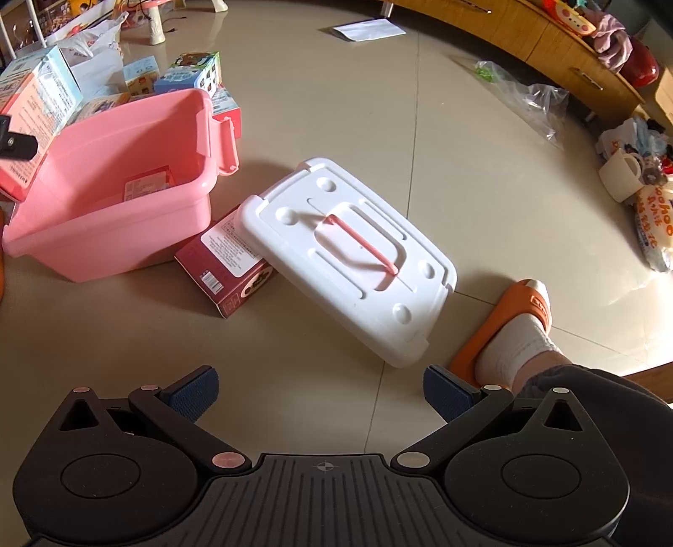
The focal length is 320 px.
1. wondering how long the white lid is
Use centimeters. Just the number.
26.3
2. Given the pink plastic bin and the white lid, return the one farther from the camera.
white lid
